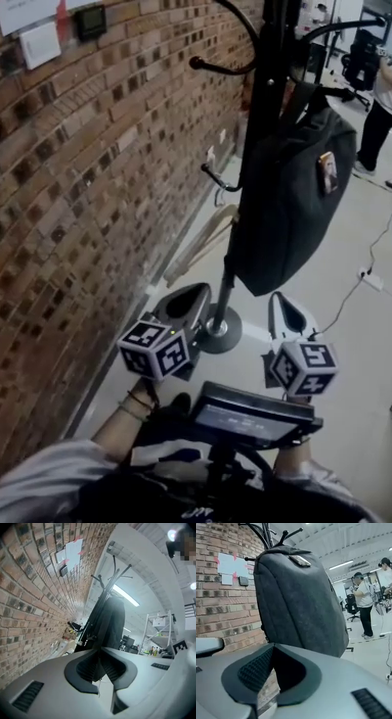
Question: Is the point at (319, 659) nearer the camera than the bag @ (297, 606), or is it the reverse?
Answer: The point at (319, 659).

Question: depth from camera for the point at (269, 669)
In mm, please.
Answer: 106 mm.

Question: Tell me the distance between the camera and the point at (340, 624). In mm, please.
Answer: 223 mm.

